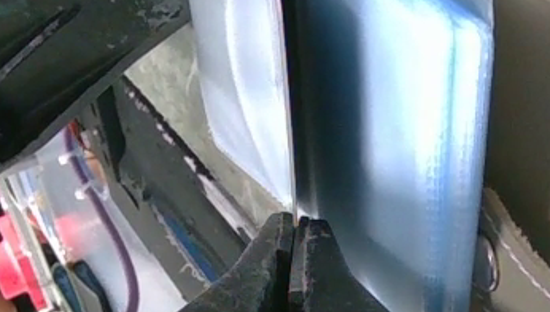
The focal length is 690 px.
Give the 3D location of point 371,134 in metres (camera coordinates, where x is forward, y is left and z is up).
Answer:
(0.124, -0.018, 0.004)

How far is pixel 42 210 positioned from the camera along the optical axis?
103.5cm

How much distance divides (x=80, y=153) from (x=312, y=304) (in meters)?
0.449

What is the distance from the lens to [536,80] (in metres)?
0.103

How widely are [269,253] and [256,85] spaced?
66 millimetres

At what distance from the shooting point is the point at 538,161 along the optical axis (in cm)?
10.9

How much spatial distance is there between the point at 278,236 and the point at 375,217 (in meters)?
0.019

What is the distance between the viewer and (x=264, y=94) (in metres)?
0.169

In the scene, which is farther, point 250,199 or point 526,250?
point 250,199

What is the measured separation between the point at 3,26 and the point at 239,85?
6.9cm

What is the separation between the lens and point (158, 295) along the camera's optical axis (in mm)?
454

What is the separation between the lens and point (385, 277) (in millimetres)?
132

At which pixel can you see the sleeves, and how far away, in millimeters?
[390,101], 114 millimeters

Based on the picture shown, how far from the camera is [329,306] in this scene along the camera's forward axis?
0.302 ft

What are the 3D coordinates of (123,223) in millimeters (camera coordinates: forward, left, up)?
(473, 101, -45)

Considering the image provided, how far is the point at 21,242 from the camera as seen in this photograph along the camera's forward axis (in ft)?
4.677

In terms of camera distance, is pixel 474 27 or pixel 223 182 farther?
pixel 223 182

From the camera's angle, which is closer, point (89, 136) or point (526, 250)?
point (526, 250)
